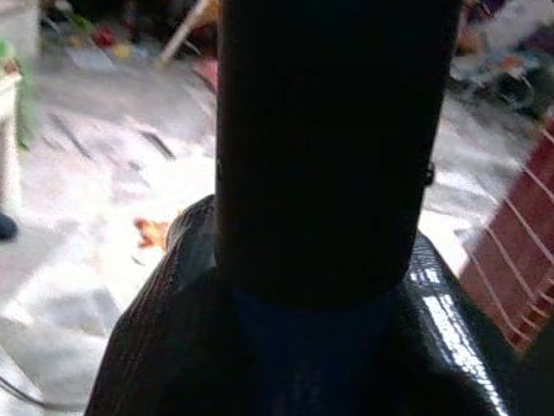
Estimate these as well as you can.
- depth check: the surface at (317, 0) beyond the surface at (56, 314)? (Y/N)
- N
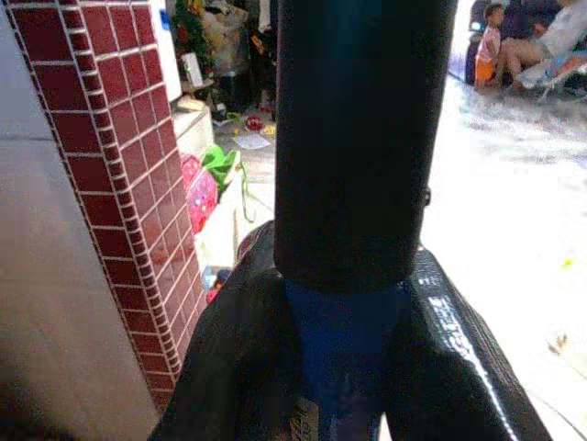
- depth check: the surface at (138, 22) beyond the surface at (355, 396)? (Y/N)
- Y
